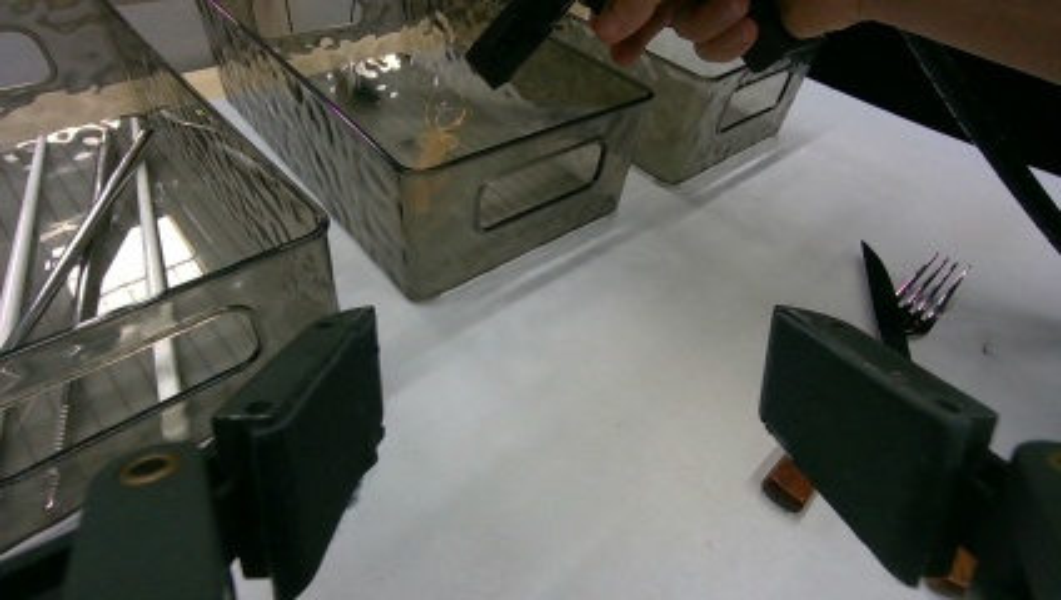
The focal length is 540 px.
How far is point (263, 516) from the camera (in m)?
0.065
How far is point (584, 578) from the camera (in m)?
0.187
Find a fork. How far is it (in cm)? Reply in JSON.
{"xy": [922, 293], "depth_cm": 31.0}
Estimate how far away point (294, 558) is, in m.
0.067
